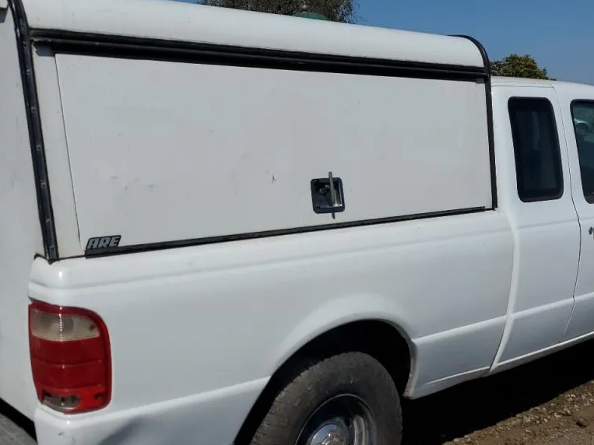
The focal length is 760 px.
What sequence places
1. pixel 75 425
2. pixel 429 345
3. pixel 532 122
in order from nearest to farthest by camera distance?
pixel 75 425 → pixel 429 345 → pixel 532 122

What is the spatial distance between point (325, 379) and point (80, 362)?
1.09 m

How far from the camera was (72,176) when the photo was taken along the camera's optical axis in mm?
2498

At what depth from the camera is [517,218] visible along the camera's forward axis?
13.0 feet

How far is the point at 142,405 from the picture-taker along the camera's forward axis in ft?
8.49

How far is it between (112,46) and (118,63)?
0.19 feet

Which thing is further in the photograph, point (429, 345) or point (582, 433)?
point (582, 433)

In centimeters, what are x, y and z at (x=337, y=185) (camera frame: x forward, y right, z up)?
(324, 17, 16)

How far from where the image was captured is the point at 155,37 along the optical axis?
270 cm

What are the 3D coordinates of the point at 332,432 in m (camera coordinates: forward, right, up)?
(3.33, 0.16, -0.93)

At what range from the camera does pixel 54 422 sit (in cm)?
247

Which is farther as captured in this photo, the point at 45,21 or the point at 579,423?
the point at 579,423

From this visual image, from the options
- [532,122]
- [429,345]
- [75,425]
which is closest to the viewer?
[75,425]

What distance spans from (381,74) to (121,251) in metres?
1.51

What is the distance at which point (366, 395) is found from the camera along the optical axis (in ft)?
11.0

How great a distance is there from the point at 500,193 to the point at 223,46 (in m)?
1.77

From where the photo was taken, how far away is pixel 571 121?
14.6 ft

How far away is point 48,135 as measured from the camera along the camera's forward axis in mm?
2464

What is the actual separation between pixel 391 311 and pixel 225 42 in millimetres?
1335

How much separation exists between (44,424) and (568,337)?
320 cm

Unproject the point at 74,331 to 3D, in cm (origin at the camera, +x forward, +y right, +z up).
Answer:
(244, -72, -35)

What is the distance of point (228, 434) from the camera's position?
2862 millimetres

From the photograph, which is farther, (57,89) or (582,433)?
(582,433)
